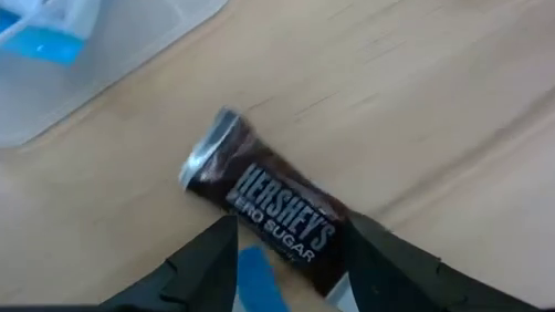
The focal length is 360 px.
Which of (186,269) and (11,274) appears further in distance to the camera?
(11,274)

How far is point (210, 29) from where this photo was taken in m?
0.13

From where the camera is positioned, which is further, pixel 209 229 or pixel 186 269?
pixel 209 229

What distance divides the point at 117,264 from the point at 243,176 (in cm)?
5.4

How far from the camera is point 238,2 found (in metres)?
0.13

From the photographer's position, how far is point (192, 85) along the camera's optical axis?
0.13 meters

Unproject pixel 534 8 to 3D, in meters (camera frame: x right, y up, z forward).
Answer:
(0.089, 0.051, 0.130)

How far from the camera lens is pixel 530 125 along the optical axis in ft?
0.41

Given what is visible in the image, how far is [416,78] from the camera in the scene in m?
0.13

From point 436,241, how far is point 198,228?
0.08 metres

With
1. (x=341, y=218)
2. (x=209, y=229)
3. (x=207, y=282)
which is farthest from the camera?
(x=341, y=218)

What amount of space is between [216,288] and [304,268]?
4.6cm

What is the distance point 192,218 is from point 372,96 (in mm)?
74

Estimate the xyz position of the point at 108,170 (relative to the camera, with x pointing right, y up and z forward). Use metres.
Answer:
(-0.059, -0.005, 0.122)

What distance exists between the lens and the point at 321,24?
129 mm

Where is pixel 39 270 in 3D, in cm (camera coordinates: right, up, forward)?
(-8.3, -4.0, 11.8)

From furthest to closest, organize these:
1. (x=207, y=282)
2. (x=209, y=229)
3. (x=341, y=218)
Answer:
(x=341, y=218)
(x=209, y=229)
(x=207, y=282)

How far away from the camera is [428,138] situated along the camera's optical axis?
0.12 metres

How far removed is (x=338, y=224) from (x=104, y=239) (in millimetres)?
79

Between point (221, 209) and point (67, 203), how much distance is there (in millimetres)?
56

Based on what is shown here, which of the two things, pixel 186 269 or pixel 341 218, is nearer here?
pixel 186 269

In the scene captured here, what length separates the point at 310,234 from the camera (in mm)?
111

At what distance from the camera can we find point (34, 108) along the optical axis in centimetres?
12.4
